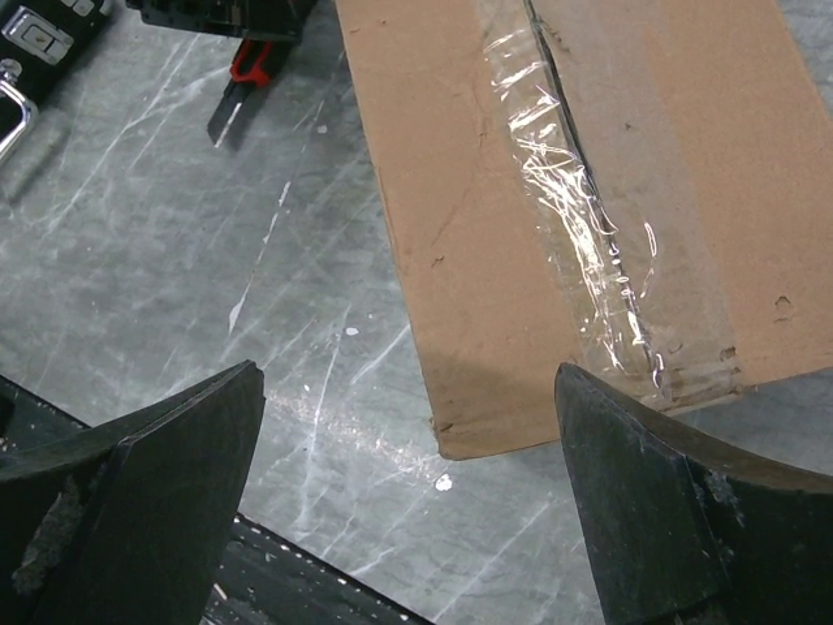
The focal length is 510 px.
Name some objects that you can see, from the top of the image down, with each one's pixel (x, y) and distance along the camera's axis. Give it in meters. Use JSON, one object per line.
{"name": "brown cardboard box", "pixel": [708, 116], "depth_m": 0.184}
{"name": "black plastic object", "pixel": [260, 578], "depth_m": 0.311}

